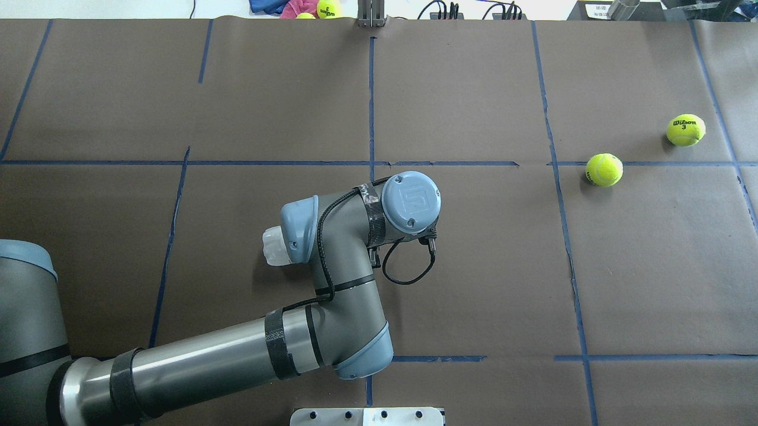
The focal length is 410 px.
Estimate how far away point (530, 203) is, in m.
0.868
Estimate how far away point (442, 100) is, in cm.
95.8
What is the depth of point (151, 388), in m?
0.447
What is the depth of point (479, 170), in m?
0.893
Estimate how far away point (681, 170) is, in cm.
89.7
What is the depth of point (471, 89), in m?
0.973
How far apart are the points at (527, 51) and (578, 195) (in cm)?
38.6
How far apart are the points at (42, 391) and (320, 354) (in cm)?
28.7
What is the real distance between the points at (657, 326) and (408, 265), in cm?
48.3
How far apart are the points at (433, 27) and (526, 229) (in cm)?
55.4
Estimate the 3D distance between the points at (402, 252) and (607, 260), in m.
0.408
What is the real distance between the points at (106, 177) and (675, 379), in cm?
118.5
